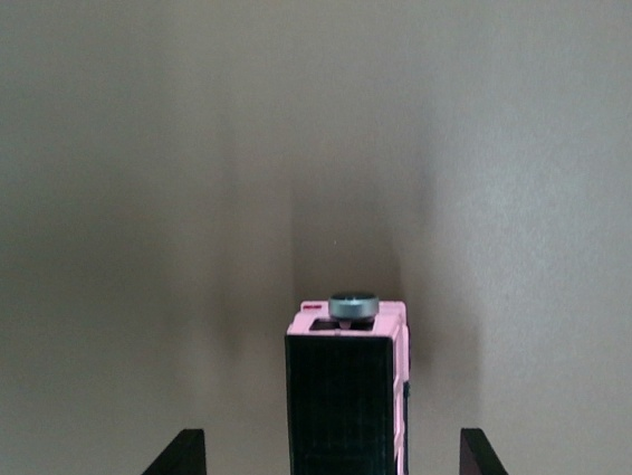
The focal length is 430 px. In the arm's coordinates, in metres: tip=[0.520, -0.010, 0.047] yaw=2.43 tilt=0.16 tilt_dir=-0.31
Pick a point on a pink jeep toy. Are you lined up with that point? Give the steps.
Pink jeep toy: pixel (348, 419)
Where the gripper would land: (335, 432)
Gap right in the picture ≈ 0.005 m
Gap up in the picture ≈ 0.006 m
Picture right, in the arm's axes = (cos(yaw), sin(yaw)) = (cos(2.43), sin(2.43)) = (-0.757, 0.653)
Picture up, in the arm's axes = (-sin(yaw), cos(yaw)) = (-0.653, -0.757)
Move = gap right × picture right + gap up × picture up = 0.005 × (-0.757, 0.653) + 0.006 × (-0.653, -0.757) = (-0.008, -0.001) m
New position = tip + move = (0.520, -0.010) + (-0.008, -0.001) = (0.512, -0.011) m
Length of the move = √((-0.008)² + (-0.001)²) = 0.008 m
Lined up (within 0.02 m)? 0.008 < 0.02, so yes
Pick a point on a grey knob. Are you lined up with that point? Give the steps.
Grey knob: pixel (355, 305)
Where the gripper would land: (335, 432)
Gap right in the picture ≈ 0.007 m
Gap up in the picture ≈ 0.047 m
Picture right, in the arm's axes = (cos(yaw), sin(yaw)) = (cos(2.43), sin(2.43)) = (-0.757, 0.653)
Picture up, in the arm's axes = (-sin(yaw), cos(yaw)) = (-0.653, -0.757)
Move = gap right × picture right + gap up × picture up = 0.007 × (-0.757, 0.653) + 0.047 × (-0.653, -0.757) = (-0.036, -0.031) m
New position = tip + move = (0.520, -0.010) + (-0.036, -0.031) = (0.484, -0.041) m
Length of the move = √((-0.036)² + (-0.031)²) = 0.048 m
Lined up (within 0.02 m)? 0.048 ≥ 0.02, so no
